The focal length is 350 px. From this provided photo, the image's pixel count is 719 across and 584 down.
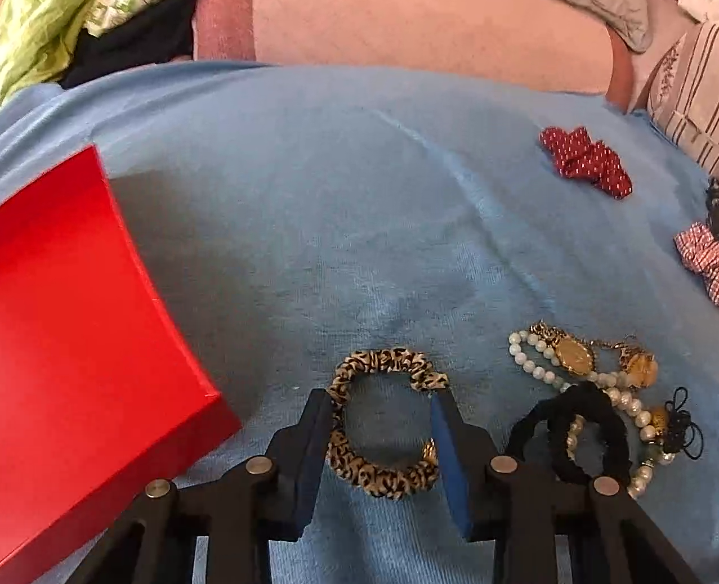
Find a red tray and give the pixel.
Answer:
(47, 356)

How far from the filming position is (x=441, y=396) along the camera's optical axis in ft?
0.351

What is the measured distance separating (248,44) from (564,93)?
520 millimetres

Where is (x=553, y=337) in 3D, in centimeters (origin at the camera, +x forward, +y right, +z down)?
(15.6, 9.9, 2.3)

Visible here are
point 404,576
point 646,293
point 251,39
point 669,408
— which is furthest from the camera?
point 251,39

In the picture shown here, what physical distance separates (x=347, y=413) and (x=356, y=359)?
0.022 metres

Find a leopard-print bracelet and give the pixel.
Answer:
(379,483)

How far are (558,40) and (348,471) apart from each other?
2.177 ft

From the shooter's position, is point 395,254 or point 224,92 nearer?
point 395,254

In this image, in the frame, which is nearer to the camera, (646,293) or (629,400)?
(629,400)

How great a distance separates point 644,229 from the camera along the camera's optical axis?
0.236 metres

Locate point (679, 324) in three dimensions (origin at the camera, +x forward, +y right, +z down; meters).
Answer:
(0.173, 0.236, 0.021)

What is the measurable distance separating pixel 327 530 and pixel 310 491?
1.55 inches

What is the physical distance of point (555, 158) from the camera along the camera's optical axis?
0.851 ft

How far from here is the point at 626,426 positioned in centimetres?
12.9

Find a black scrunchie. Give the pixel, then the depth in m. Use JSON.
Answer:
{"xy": [582, 429], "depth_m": 0.128}

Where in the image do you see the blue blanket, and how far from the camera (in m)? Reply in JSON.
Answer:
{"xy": [385, 215], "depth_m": 0.202}

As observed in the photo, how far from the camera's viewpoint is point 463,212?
211mm

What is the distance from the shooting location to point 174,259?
0.171m

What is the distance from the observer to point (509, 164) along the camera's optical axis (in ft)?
0.846

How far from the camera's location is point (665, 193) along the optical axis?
0.929 feet
